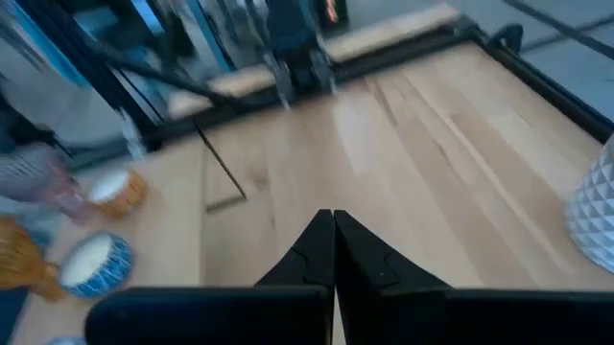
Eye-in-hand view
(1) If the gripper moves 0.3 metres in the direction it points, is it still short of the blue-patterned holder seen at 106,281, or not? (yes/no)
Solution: no
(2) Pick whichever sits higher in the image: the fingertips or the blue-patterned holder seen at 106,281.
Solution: the fingertips
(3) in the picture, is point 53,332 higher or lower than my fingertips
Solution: lower
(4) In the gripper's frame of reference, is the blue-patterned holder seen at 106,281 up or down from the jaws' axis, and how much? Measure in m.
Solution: down: 0.14 metres
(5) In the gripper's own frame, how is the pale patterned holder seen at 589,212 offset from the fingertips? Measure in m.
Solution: right: 0.29 metres; down: 0.10 metres; forward: 0.19 metres
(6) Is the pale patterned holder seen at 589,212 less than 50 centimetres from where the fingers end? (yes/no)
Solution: yes
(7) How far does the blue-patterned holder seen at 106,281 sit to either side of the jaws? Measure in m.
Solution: left: 0.20 metres
